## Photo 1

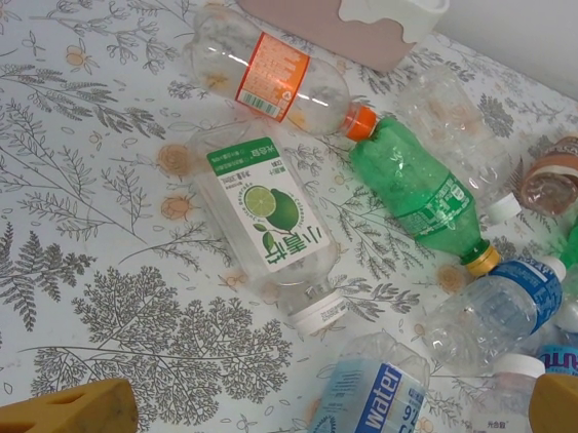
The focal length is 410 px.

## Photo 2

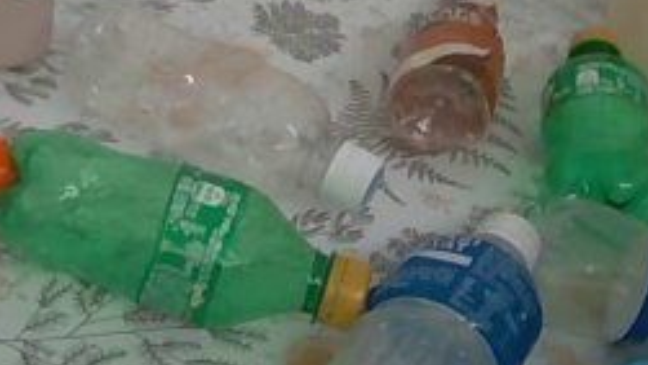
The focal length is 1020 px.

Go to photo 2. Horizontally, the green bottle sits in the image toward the left.
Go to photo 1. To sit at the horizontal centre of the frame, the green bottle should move left.
